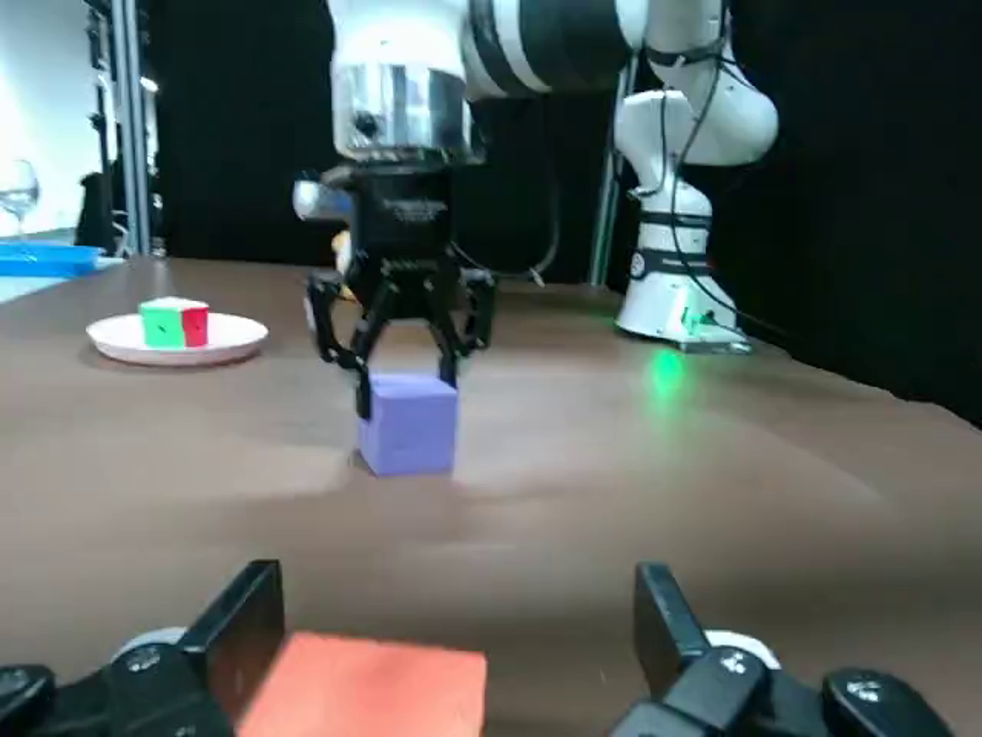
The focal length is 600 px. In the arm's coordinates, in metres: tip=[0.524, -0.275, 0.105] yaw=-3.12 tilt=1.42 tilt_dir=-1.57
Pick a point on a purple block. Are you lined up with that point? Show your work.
Purple block: at (408, 424)
Where the gripper would land, going straight down: (453, 690)
Error right in the image ≈ -0.050 m
Error up in the image ≈ 0.254 m
Image right, in the arm's axes = (cos(yaw), sin(yaw)) = (cos(-3.12), sin(-3.12)) = (-1.000, -0.022)
Image up, in the arm's axes = (-sin(yaw), cos(yaw)) = (0.022, -1.000)
Move = error right × image right + error up × image up = -0.050 × (-1.000, -0.022) + 0.254 × (0.022, -1.000) = (0.056, -0.253) m
New position = tip + move = (0.524, -0.275) + (0.056, -0.253) = (0.580, -0.528) m
Distance to move = √(0.056² + (-0.253)²) = 0.259 m
Lined up (within 0.02 m)? 0.259 ≥ 0.02, so no
